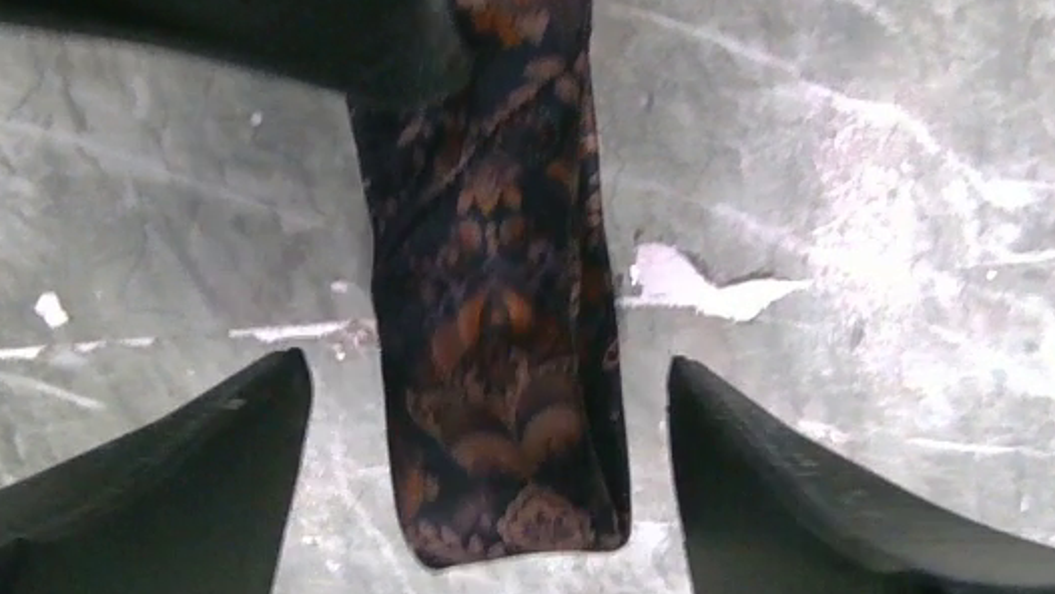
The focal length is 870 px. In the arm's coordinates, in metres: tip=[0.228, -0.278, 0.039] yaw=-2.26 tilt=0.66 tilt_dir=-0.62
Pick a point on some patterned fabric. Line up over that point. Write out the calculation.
Patterned fabric: at (490, 277)
Spot straight below the gripper: (485, 375)
Error right in the image ≈ 0.003 m
Error up in the image ≈ 0.019 m
Image right, in the arm's axes = (cos(yaw), sin(yaw)) = (cos(-2.26), sin(-2.26)) = (-0.636, -0.772)
Image up, in the arm's axes = (-sin(yaw), cos(yaw)) = (0.772, -0.636)
Move = error right * image right + error up * image up = 0.003 * (-0.636, -0.772) + 0.019 * (0.772, -0.636) = (0.013, -0.014) m
Goal = tip + move = (0.228, -0.278) + (0.013, -0.014) = (0.241, -0.292) m
Distance to move = sqrt(0.013^2 + (-0.014)^2) = 0.019 m
Lined up to begin with (within 0.02 m)? 0.019 < 0.02, so yes
